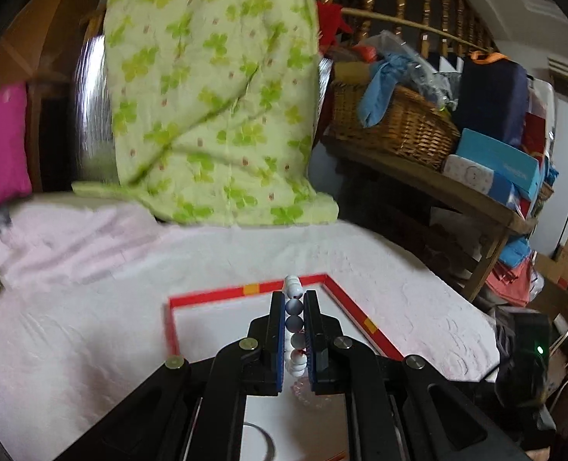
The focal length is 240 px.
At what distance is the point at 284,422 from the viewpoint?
0.184 m

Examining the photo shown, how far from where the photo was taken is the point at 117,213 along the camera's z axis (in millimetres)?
387

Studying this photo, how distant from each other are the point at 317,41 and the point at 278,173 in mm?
568

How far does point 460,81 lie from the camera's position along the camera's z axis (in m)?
0.558

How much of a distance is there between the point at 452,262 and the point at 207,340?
0.842 meters

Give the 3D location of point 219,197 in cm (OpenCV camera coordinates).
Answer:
(-18.6, -9.6, 65.7)

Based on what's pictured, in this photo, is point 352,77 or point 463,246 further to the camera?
point 463,246

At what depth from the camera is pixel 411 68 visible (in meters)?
0.473

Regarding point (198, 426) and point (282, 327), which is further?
point (282, 327)

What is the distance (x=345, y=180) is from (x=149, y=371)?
3.563 feet

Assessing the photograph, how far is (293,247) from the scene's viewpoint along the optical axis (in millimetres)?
532

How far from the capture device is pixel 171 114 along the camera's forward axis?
609 millimetres

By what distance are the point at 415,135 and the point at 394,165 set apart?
0.123 m

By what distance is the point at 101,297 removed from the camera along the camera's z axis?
28.8 cm

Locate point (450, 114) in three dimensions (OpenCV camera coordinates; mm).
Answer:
(609, -438, 633)

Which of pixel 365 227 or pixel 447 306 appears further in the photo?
pixel 365 227

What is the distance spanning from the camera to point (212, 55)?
587 millimetres
